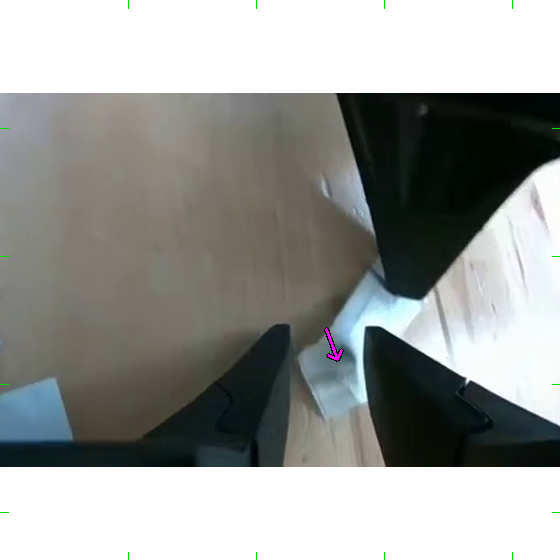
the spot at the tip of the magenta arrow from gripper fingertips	5 millimetres
